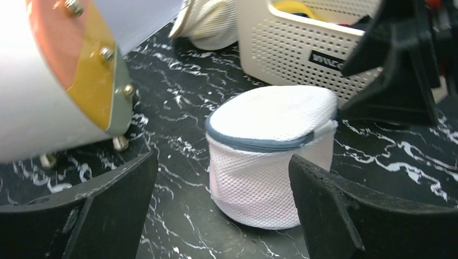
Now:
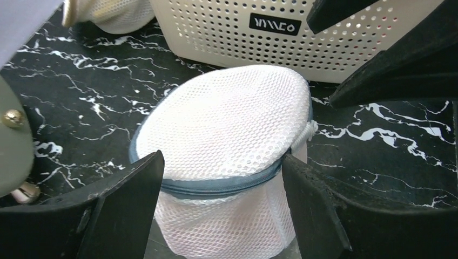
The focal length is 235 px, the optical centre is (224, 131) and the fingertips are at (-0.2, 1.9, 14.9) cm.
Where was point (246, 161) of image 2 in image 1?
[282, 132]
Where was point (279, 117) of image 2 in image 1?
[310, 113]
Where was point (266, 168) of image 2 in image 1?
[294, 139]
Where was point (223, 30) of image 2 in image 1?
[288, 59]
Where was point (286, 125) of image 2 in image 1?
[313, 117]
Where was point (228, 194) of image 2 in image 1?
[266, 150]
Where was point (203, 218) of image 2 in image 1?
[246, 168]
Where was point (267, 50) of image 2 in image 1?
[319, 80]
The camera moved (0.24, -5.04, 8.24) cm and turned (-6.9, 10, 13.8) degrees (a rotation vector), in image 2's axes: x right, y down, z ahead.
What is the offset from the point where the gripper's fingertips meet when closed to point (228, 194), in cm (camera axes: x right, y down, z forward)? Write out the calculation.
In image 1: (266, 150)
Lens distortion: small
Without the rotation = (266, 150) rotated by (6.9, -10, -13.8) degrees = (225, 116)
Parallax in y = 116 − 194 = -78 px
Pixels from centre = 116 − 131 = -15 px
Depth = (focal length × move down − pixels from centre × move ahead) ÷ parallax = (235 × (-5.04) − (-15) × 8.24) ÷ (-78) = (-1184.4 − (-123.6)) ÷ (-78) = -1060.8 ÷ (-78) = 13.6 cm
Right of the camera = (x − centre x) × depth ÷ focal length = (228 − 224) × 13.6 ÷ 235 = 0.2 cm
Down from the camera = (y − centre y) × depth ÷ focal length = (194 − 131) × 13.6 ÷ 235 = 3.6 cm
Offset = (right, down, depth) − fingertips = (0.2, 3.6, 13.6) − (-0.2, 1.9, 14.9) = (0.4, 1.7, -1.3) cm
Would closing now pinch that exact spot? yes
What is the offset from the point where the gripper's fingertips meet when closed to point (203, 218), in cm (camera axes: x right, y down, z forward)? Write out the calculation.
In image 1: (246, 168)
Lens distortion: small
Without the rotation = (246, 168) rotated by (6.9, -10, -13.8) degrees = (210, 138)
Parallax in y = 138 − 218 = -80 px
Pixels from centre = 138 − 131 = 7 px
Depth = (focal length × move down − pixels from centre × move ahead) ÷ parallax = (235 × (-5.04) − 7 × 8.24) ÷ (-80) = (-1184.4 − 57.68) ÷ (-80) = -1242.08 ÷ (-80) = 15.5 cm
Right of the camera = (x − centre x) × depth ÷ focal length = (203 − 224) × 15.5 ÷ 235 = -1.4 cm
Down from the camera = (y − centre y) × depth ÷ focal length = (218 − 131) × 15.5 ÷ 235 = 5.7 cm
Offset = (right, down, depth) − fingertips = (-1.4, 5.7, 15.5) − (-0.2, 1.9, 14.9) = (-1.2, 3.8, 0.6) cm
Would closing now pinch that exact spot? no
